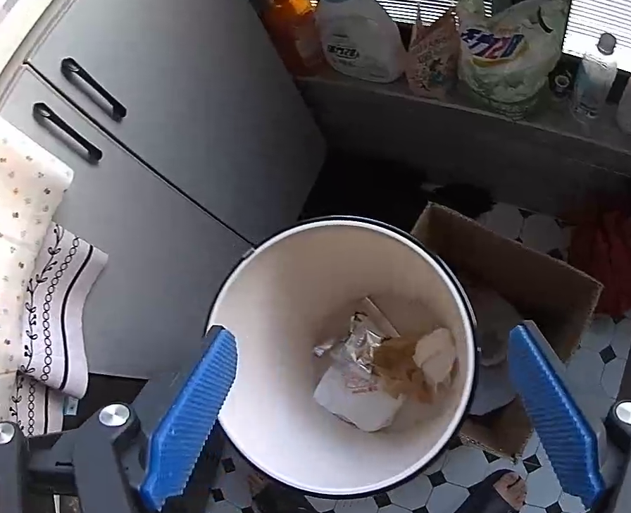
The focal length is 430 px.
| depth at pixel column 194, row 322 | 32 in |
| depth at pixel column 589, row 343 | 34 in |
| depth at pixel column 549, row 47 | 20 in |
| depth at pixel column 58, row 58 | 15 in |
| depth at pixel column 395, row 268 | 17 in |
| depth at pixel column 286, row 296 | 19 in |
